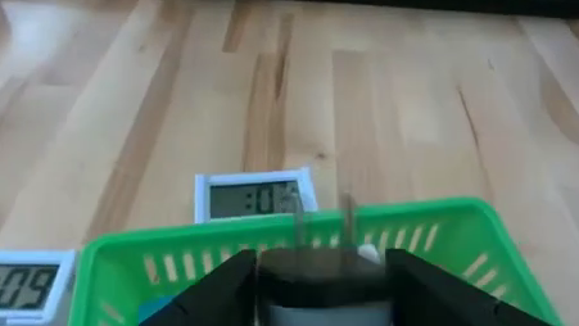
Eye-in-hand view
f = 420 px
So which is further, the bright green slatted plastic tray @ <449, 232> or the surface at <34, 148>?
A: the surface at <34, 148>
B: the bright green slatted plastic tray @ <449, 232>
A: the surface at <34, 148>
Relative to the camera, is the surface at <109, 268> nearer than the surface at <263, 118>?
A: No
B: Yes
B: Yes
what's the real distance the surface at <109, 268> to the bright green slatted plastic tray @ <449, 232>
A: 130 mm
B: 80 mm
A: 130 mm
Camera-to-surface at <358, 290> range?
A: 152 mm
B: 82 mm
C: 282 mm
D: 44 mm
B: 82 mm
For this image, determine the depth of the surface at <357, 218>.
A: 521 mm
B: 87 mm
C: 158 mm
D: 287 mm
C: 158 mm
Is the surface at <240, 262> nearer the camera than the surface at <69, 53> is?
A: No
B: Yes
B: Yes
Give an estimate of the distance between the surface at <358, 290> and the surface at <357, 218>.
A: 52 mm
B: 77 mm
B: 77 mm
